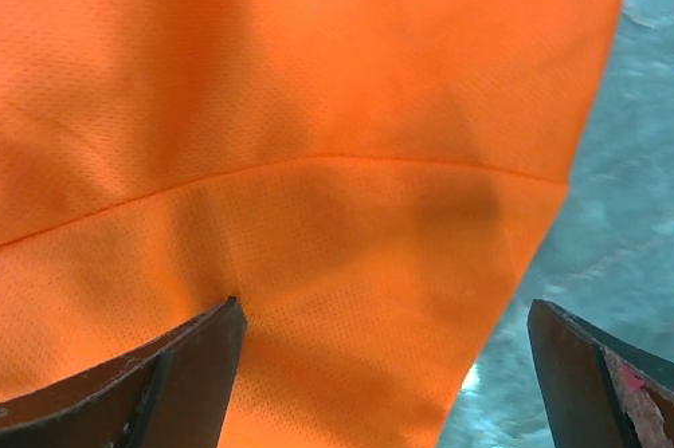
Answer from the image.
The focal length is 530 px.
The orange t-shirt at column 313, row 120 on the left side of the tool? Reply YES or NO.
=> YES.
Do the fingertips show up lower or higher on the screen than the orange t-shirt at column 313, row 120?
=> Lower.
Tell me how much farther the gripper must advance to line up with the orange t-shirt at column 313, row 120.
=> Approximately 3.9 cm.
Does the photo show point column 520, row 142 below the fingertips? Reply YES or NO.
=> NO.
